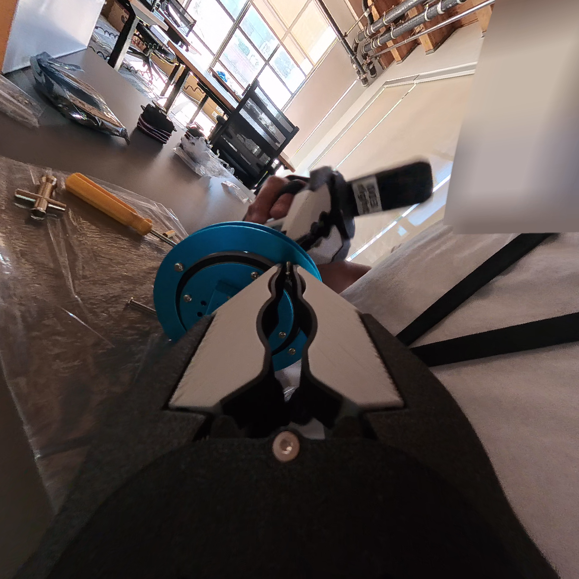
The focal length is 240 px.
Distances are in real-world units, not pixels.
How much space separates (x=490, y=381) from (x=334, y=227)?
0.549 ft

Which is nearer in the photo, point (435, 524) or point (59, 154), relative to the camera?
point (435, 524)

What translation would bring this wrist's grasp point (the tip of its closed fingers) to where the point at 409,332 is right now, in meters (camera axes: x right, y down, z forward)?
(0.111, 0.054, 0.072)

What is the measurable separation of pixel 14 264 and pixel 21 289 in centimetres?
1.9

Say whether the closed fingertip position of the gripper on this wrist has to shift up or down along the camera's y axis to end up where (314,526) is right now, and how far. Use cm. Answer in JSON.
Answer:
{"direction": "down", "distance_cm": 5.5}

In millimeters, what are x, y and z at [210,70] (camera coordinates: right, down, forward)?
(-1054, -2913, 3234)

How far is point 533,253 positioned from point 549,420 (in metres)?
0.13

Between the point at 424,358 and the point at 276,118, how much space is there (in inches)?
85.50

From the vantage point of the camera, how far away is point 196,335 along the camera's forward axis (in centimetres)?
8.5

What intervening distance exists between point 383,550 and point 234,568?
0.077ft

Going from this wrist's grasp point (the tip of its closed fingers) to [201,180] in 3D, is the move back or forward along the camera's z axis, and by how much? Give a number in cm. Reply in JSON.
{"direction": "forward", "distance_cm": 28.8}

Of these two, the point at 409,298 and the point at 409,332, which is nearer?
the point at 409,332

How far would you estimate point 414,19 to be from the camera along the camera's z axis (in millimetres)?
3059

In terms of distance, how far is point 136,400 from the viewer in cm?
6.4

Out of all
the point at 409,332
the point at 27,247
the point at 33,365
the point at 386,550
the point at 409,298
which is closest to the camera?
the point at 386,550

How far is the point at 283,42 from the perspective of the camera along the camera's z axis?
185.59 inches

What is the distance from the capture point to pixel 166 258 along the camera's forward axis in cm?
15.1

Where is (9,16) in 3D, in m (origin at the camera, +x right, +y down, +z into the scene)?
(-0.243, -0.237, 0.211)

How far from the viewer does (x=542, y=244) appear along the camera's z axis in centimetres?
19.3

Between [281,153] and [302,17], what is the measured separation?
179.58 inches

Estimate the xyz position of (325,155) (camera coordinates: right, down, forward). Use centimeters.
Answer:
(73.8, -273.0, 493.5)

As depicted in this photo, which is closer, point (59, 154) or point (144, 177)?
point (59, 154)

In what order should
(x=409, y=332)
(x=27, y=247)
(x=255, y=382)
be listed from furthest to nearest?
(x=409, y=332), (x=27, y=247), (x=255, y=382)

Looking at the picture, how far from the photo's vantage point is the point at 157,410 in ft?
0.20

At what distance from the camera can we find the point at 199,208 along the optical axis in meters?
0.36

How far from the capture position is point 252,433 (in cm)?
18.6

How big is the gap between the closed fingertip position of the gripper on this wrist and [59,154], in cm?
25.4
